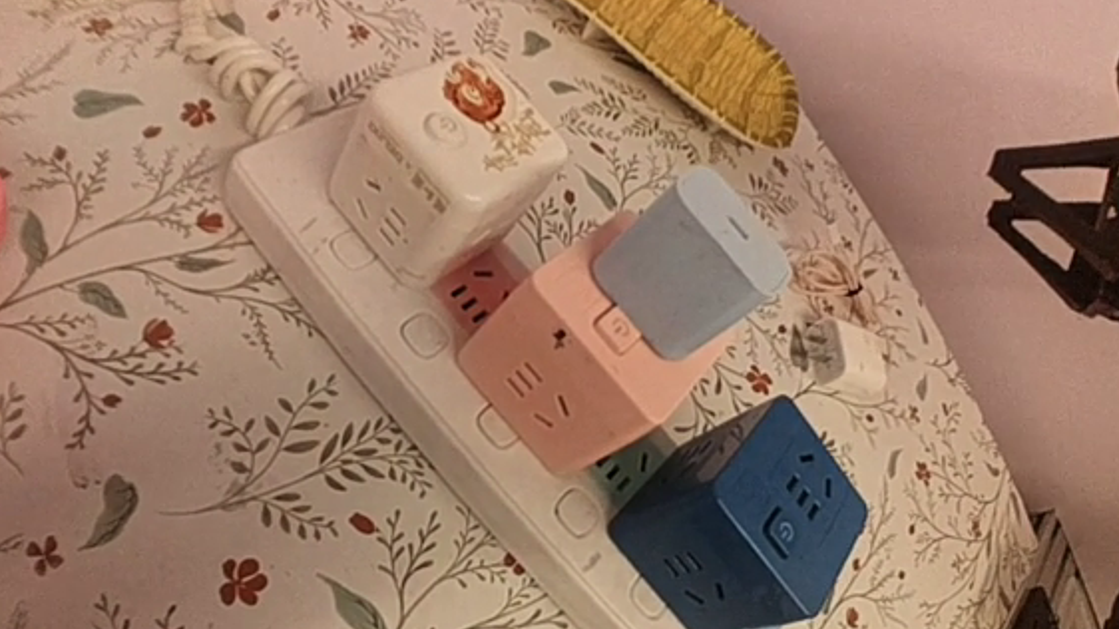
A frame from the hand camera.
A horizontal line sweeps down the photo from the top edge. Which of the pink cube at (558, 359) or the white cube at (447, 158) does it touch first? the white cube
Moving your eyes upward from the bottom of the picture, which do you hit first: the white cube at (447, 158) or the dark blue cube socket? the dark blue cube socket
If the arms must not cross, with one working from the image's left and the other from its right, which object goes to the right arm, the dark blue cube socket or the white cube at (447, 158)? the dark blue cube socket
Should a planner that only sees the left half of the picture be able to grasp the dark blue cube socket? no
